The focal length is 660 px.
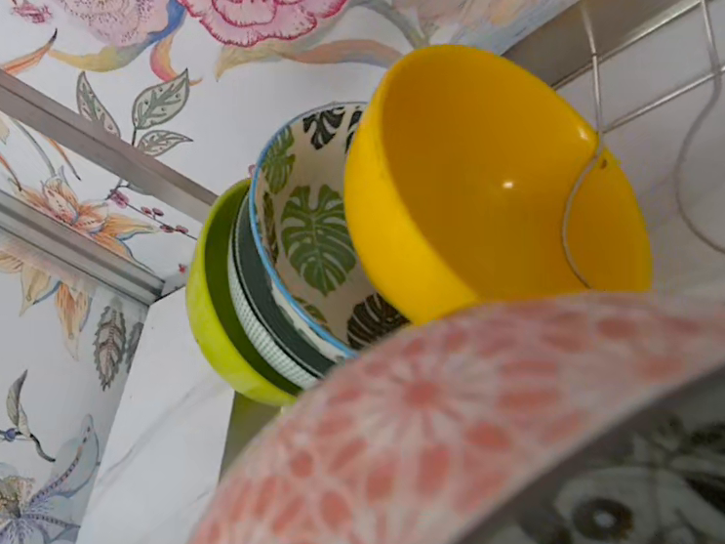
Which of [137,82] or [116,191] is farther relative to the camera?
[116,191]

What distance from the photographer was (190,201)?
38.0 cm

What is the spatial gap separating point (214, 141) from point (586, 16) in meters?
0.326

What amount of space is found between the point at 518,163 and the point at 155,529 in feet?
1.253

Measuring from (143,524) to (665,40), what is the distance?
1.493ft

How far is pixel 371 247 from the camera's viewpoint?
237 millimetres

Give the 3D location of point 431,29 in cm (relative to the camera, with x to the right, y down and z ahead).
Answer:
(3.7, -14.1, 43.4)

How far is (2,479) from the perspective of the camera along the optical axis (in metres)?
0.620

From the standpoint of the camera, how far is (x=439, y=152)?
0.270 metres

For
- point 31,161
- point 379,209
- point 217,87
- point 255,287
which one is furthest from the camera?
point 31,161

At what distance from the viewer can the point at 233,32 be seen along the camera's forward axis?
0.451 m

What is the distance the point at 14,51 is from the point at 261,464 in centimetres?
52.9

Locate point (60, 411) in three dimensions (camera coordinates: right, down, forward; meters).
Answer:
(-0.335, 0.149, 0.678)

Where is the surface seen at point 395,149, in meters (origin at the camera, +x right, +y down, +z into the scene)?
(0.008, -0.038, 0.231)

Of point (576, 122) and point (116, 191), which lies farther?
point (116, 191)

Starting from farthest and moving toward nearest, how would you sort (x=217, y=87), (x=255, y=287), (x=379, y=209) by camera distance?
(x=217, y=87) > (x=255, y=287) > (x=379, y=209)

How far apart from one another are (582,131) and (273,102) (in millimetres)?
270

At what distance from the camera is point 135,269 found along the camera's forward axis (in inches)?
29.51

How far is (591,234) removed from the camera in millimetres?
277

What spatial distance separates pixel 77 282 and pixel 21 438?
18.0 cm

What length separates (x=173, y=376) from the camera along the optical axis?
1.952 feet

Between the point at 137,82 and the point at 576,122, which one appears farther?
the point at 137,82

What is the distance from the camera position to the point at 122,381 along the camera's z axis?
2.426 ft
